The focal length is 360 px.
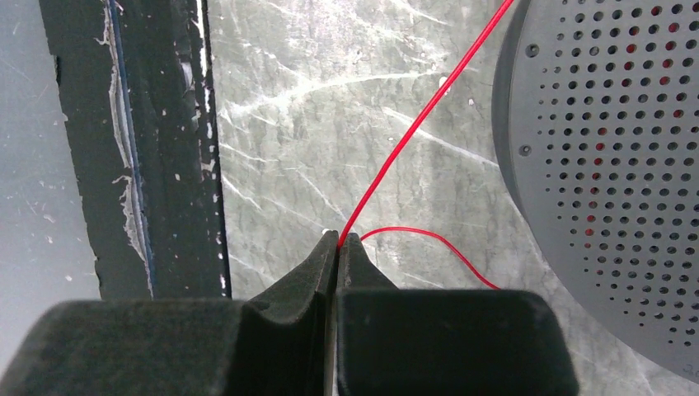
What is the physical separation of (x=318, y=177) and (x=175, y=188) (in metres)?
0.103

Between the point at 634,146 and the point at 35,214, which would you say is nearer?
the point at 634,146

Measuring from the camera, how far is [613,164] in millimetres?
109

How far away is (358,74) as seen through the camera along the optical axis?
0.188m

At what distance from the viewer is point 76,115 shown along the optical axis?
0.240 m

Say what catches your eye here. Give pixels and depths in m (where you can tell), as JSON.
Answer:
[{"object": "cable", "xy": [412, 132]}, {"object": "spool", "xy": [610, 165], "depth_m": 0.108}]

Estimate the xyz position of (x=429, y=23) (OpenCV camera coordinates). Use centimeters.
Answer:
(3.6, -8.4, 17.3)

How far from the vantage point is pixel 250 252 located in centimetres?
23.5

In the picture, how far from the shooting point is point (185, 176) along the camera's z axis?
0.764 ft

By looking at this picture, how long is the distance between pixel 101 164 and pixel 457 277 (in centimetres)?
24.6

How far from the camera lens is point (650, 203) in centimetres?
10.8

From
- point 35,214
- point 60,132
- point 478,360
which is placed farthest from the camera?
point 35,214

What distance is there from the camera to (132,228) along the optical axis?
250 millimetres

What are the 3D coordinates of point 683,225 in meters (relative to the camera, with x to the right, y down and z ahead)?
(0.099, 0.009, 0.107)

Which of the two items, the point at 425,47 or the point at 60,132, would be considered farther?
the point at 60,132

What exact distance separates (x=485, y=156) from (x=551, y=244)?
73 mm

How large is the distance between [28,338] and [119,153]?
24.7 centimetres

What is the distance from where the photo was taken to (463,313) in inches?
1.28
